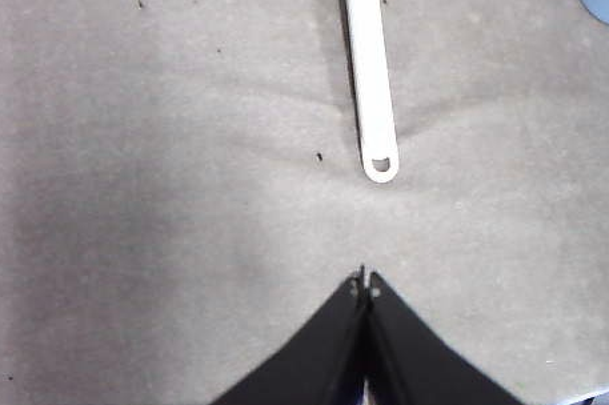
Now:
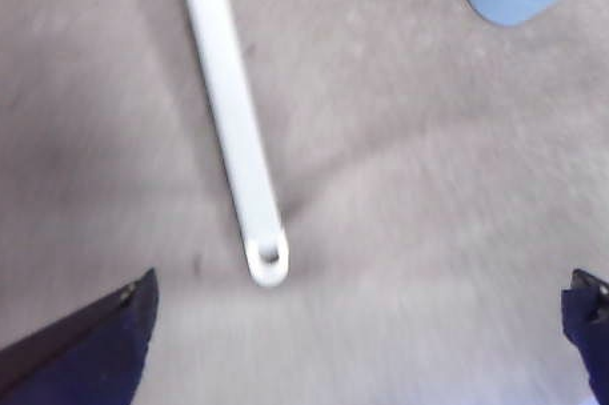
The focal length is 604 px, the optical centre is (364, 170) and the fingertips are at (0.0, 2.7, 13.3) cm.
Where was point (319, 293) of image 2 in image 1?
[419, 204]
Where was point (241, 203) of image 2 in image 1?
[365, 114]
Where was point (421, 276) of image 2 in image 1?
[511, 214]
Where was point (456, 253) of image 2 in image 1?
[546, 204]
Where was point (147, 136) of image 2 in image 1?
[293, 49]
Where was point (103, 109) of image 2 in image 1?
[261, 22]
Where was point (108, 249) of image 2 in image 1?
[252, 127]
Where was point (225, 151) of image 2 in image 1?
[356, 71]
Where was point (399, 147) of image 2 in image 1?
[503, 104]
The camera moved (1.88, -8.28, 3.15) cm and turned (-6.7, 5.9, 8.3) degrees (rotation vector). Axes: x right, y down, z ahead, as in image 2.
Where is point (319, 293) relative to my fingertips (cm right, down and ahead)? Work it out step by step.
Same point in image 1: (419, 204)
Lens distortion: small
Corrected for the turn = (419, 204) rotated by (6.7, -5.9, -8.3) degrees = (356, 130)
Shift in y = 130 − 293 = -163 px
Pixels from centre = 130 − 170 = -40 px
Depth = (focal length × move down − pixels from centre × move ahead) / shift = (604 × (-8.28) − (-40) × 3.15) / (-163) = (-5001.12 − (-126)) / (-163) = -4875.12 / (-163) = 29.9 cm
Right of the camera = (x − centre x) × depth / focal length = (319 − 364) × 29.9 / 604 = -2.2 cm
Down from the camera = (y − centre y) × depth / focal length = (293 − 170) × 29.9 / 604 = 6.1 cm
From the fingertips = (right, down, depth) − fingertips = (-2.2, 6.1, 29.9) − (0.0, 2.7, 13.3) = (-2.2, 3.4, 16.6) cm
Between the fingers? no
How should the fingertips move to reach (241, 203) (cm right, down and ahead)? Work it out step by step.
Same point in image 1: (365, 114)
Lens distortion: small
Corrected for the turn = (365, 114) rotated by (6.7, -5.9, -8.3) degrees = (289, 46)
Shift in y = 46 − 203 = -157 px
Pixels from centre = 46 − 170 = -124 px
Depth = (focal length × move down − pixels from centre × move ahead) / shift = (604 × (-8.28) − (-124) × 3.15) / (-157) = (-5001.12 − (-390.6)) / (-157) = -4610.52 / (-157) = 29.4 cm
Right of the camera = (x − centre x) × depth / focal length = (241 − 364) × 29.4 / 604 = -6.0 cm
Down from the camera = (y − centre y) × depth / focal length = (203 − 170) × 29.4 / 604 = 1.6 cm
From the fingertips = (right, down, depth) − fingertips = (-6.0, 1.6, 29.4) − (0.0, 2.7, 13.3) = (-6.0, -1.1, 16.1) cm
Between the fingers? no
